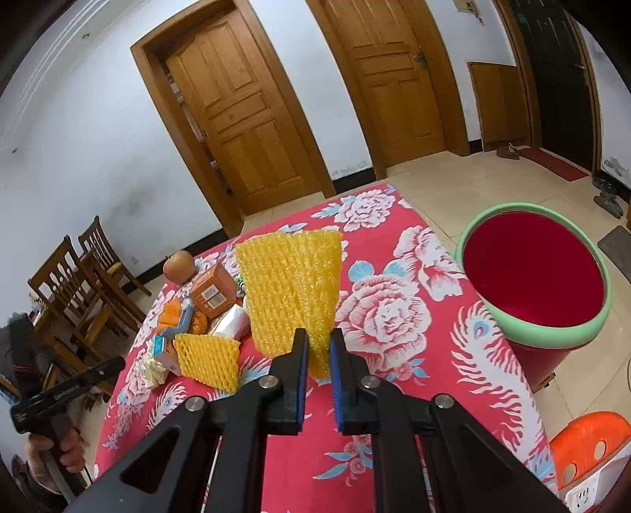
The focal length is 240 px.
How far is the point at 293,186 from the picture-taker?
79.97 inches

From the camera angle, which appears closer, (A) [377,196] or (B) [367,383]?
(B) [367,383]

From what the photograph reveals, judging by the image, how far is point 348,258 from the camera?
317 mm

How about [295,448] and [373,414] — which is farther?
[295,448]

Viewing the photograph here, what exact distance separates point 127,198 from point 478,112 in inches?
126.42

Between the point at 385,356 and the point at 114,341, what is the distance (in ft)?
7.865

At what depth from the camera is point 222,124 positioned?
1.669 m

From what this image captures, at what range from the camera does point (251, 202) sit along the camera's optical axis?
2158mm

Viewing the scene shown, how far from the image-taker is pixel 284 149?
1.821 m

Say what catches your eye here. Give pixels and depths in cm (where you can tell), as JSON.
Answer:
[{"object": "red floral tablecloth", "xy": [394, 316], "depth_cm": 22.4}, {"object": "yellow foam fruit net", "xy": [292, 292]}]

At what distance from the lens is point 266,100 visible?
1.534 meters

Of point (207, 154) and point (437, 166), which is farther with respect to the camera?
point (207, 154)

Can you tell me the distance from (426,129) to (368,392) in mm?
2413

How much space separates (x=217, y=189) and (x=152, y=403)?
1921 mm

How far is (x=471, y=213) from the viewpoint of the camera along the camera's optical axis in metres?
1.126

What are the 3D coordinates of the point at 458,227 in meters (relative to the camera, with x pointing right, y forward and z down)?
(0.738, 1.091, -0.244)

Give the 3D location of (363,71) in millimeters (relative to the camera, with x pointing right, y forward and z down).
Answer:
(383, 1416, -1634)

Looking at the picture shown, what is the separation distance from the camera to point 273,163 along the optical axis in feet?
6.270
